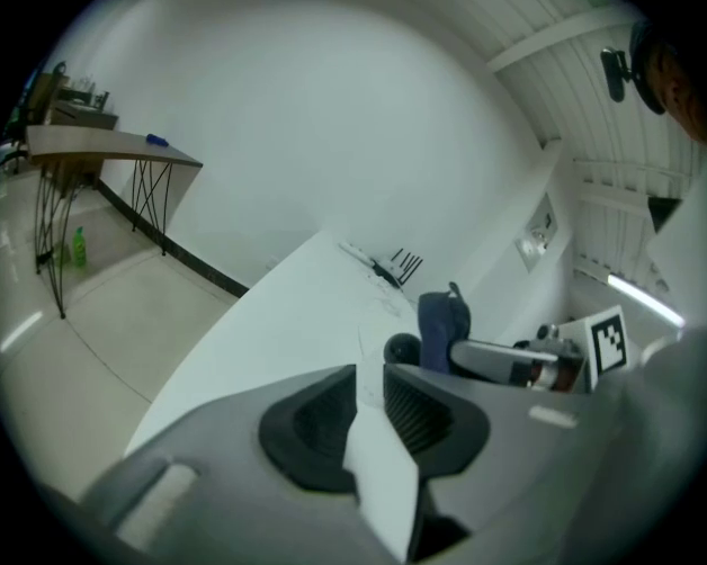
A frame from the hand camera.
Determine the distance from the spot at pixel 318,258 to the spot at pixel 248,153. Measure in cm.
84.4

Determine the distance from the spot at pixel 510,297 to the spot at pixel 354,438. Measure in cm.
167.9

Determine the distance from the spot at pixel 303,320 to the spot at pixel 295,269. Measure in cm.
17.5

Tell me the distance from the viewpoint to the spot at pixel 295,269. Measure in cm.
41.7

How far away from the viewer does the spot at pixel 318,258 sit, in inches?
22.8

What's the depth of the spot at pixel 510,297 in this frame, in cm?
113.4

